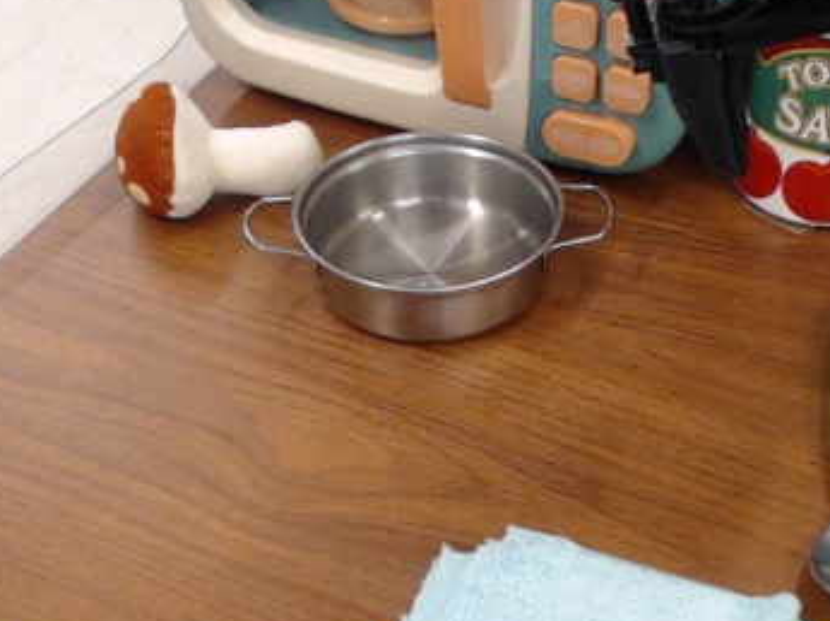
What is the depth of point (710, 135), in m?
0.43
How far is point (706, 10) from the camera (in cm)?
41.7
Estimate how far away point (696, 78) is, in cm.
41.3
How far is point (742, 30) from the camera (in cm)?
41.0
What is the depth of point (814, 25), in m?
0.41
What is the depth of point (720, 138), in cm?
43.0
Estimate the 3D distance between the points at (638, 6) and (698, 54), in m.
0.02
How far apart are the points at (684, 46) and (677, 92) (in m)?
0.01
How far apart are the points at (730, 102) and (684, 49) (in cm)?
3.4
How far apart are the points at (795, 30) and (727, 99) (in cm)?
3.0
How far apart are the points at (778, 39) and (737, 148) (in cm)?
3.7
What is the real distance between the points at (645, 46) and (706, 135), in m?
0.03
